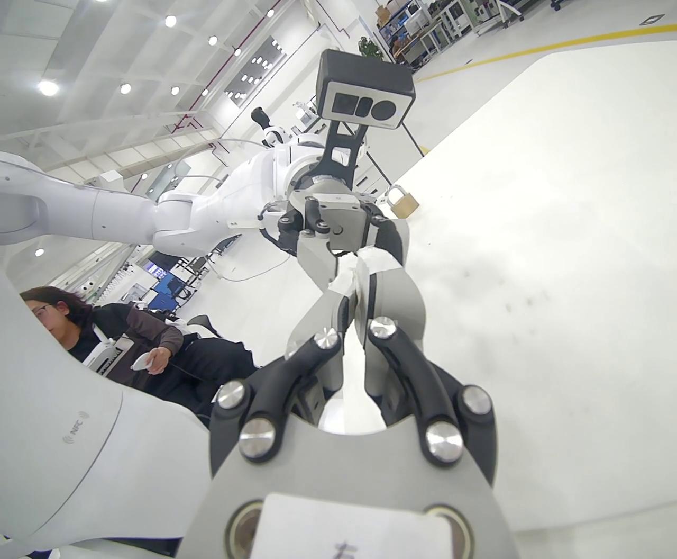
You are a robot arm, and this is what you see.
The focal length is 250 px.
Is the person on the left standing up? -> No, the person appears to be seated.
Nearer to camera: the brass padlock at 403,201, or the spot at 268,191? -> spot at 268,191
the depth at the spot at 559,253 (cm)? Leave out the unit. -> 21.7
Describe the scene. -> A gripper's view in a large, brightly lit indoor space shows its metal and black fingers meeting another robot arm's gripper beside a broad white surface. White robot arms extend on the left, where a person in dark clothing sits holding something pale. Shelves, equipment and a yellow floor line are visible in the background.
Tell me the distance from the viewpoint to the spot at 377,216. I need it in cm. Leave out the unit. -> 20.3
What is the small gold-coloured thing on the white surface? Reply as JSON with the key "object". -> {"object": "padlock"}
